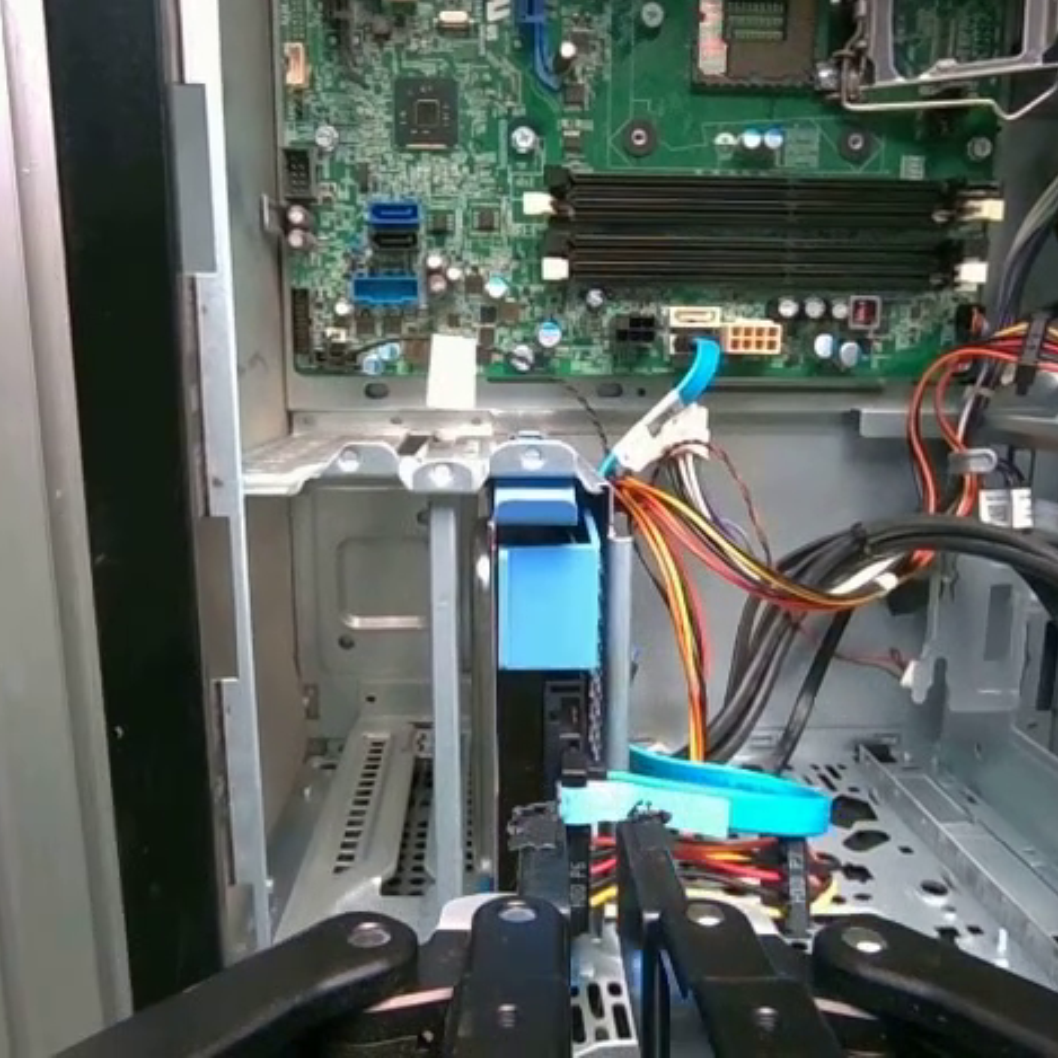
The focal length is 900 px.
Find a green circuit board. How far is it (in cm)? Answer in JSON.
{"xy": [418, 77], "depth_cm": 29.8}
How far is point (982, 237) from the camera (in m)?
0.297
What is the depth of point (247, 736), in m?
0.178
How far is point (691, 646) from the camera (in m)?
0.276
